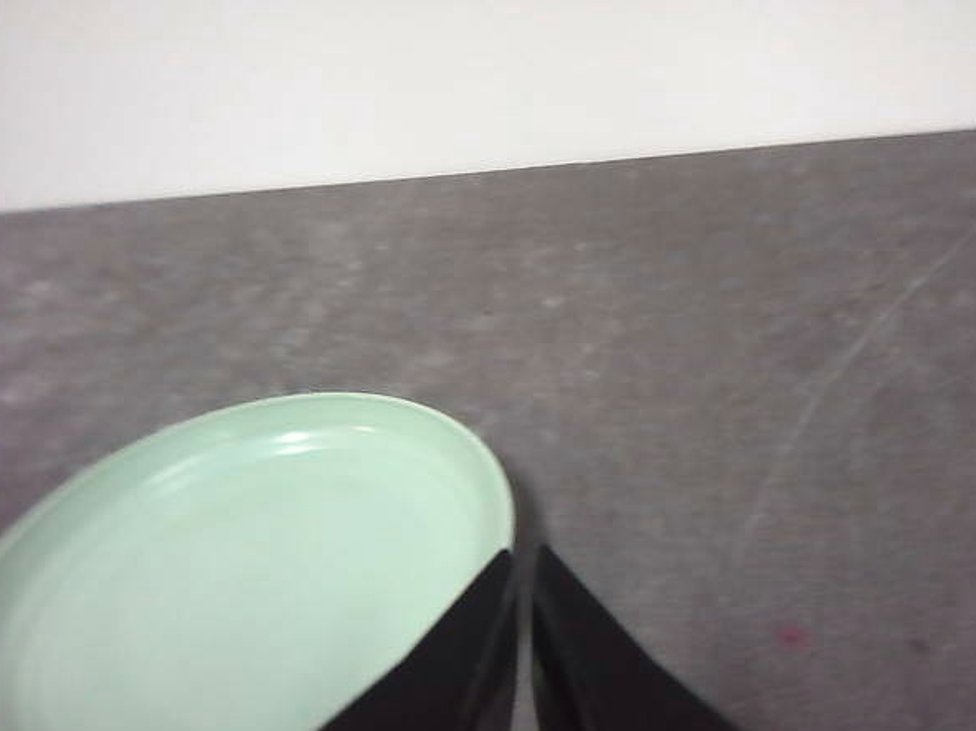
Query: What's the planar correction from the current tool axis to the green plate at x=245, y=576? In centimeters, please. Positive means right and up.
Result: [-10.7, -9.8]
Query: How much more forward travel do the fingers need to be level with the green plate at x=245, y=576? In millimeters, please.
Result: 139
